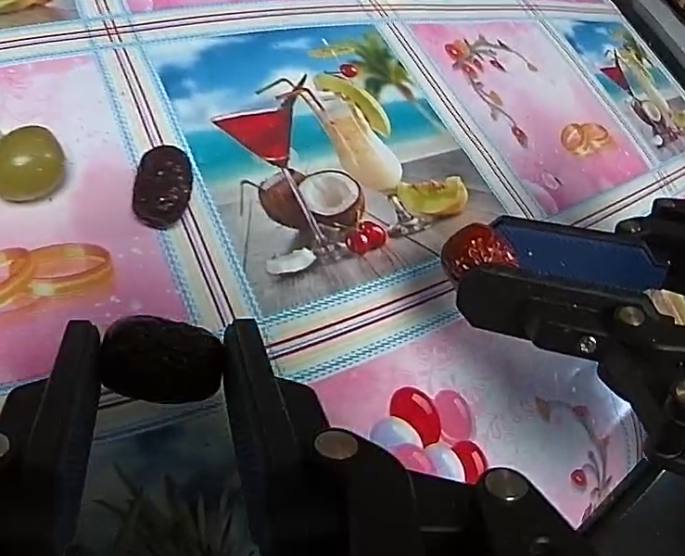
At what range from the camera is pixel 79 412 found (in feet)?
0.282

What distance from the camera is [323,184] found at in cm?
21.3

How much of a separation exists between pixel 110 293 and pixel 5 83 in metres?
0.098

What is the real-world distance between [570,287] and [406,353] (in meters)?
0.070

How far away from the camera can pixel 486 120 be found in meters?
0.276

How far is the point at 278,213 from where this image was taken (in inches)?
7.85

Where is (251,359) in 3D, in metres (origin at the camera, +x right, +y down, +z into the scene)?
(-0.017, 0.016, 0.109)

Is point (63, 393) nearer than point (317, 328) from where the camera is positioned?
Yes

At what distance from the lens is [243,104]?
0.218 meters

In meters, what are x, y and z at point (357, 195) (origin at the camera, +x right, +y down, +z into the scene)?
(0.006, -0.031, 0.218)

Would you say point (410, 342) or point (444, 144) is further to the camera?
point (444, 144)

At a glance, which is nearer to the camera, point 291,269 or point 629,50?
point 291,269

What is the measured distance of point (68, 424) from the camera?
8.1cm

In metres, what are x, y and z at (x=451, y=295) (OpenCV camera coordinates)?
(0.042, 0.007, 0.214)

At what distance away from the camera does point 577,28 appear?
379 millimetres

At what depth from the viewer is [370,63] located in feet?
0.856

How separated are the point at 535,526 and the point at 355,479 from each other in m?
0.028

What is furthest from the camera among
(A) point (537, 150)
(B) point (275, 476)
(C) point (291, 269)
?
(A) point (537, 150)

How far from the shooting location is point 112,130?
7.42 inches

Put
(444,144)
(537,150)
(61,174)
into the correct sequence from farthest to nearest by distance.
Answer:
(537,150), (444,144), (61,174)

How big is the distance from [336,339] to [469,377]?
0.052 m

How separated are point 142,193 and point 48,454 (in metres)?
0.112

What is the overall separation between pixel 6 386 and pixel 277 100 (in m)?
0.153
